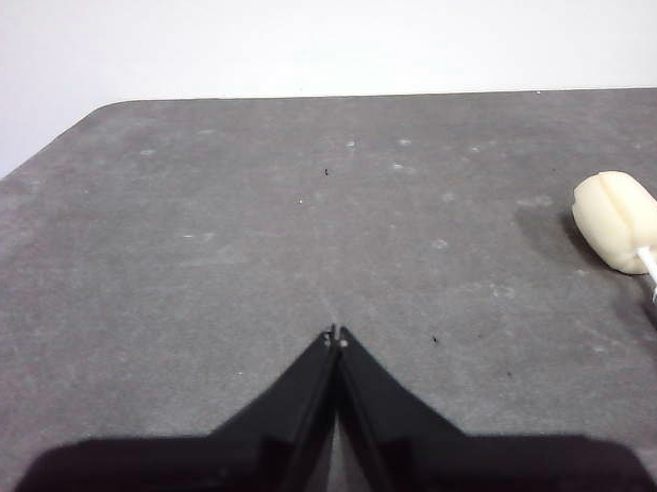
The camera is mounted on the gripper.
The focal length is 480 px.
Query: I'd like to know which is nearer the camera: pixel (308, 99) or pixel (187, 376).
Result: pixel (187, 376)
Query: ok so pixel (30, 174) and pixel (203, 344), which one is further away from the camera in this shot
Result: pixel (30, 174)
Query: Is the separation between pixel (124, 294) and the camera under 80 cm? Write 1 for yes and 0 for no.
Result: 1
